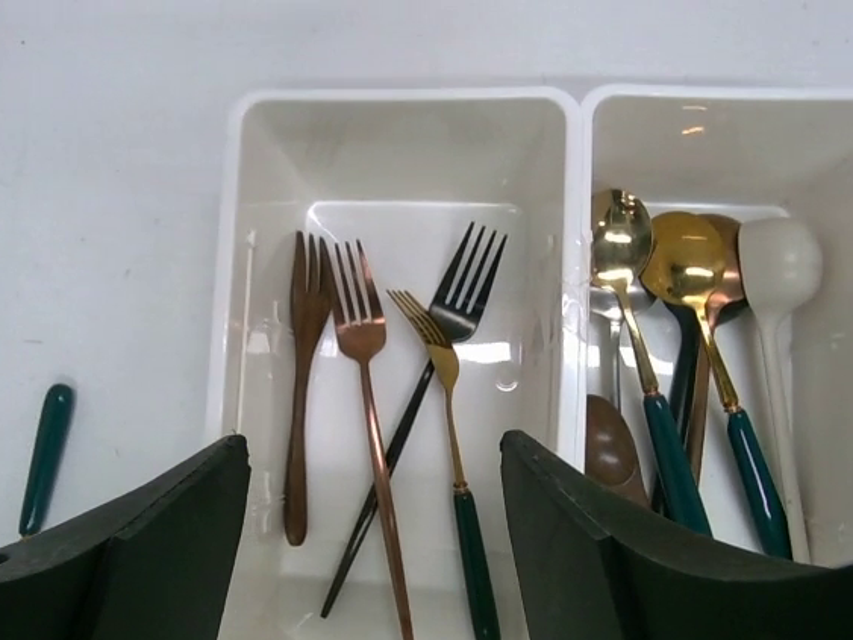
<question>Lateral offset direction of the green-handled gold spoon at x=623, y=241 relative to the TCP: left or right?</question>
<answer>right</answer>
<question>Figure out whether the green handle at x=485, y=621 lies left or right of the hand.</question>
<answer>right</answer>
<question>Find the distance between the green handle at x=485, y=621 and the camera.</question>
<answer>approximately 29.5 centimetres</answer>
<question>How far does the arm still need to advance before the fingertips are even with the green-handled gold spoon at x=623, y=241?</question>
<answer>approximately 13.5 centimetres</answer>
